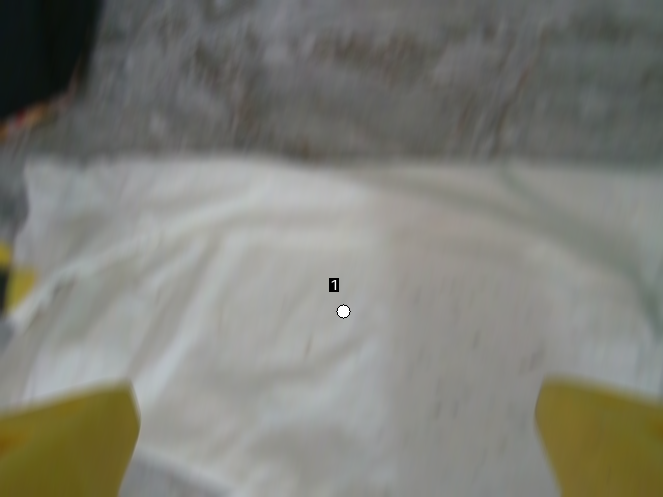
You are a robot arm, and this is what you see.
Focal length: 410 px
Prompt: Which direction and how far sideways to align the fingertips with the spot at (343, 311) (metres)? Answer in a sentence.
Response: Seen from the wrist camera, the spot at (343, 311) is offset from the fingertips by 0.007 m right.

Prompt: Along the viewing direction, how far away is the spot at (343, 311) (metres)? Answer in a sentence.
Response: The camera sees the spot at (343, 311) at a depth of 0.302 m.

